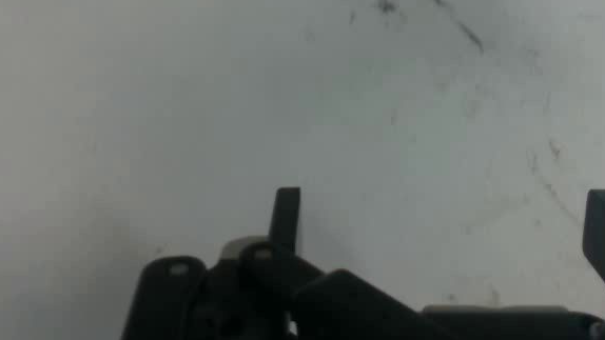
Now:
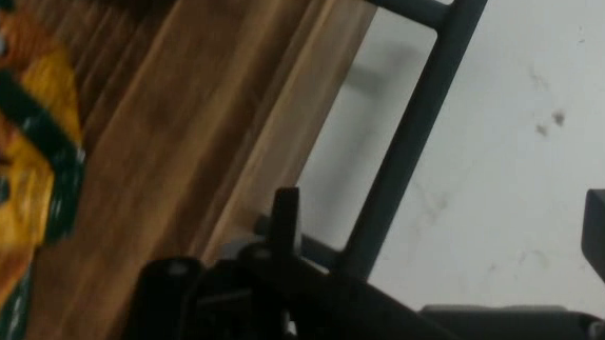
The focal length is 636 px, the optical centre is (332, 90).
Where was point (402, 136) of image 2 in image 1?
out of view
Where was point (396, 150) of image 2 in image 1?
out of view
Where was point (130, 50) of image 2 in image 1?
out of view
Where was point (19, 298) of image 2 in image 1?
out of view
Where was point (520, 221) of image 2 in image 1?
out of view
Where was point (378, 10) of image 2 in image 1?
out of view
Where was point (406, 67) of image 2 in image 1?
out of view
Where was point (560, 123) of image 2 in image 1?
out of view
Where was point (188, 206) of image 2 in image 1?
out of view
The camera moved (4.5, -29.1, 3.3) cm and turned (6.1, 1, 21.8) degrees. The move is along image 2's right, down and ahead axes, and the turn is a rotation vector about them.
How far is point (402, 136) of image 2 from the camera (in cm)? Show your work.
Same point in image 1: out of view, so can't triangulate
Depth ≈ 29.1 cm
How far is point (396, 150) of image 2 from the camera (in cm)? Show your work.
Same point in image 1: out of view, so can't triangulate
Depth ≈ 29.0 cm
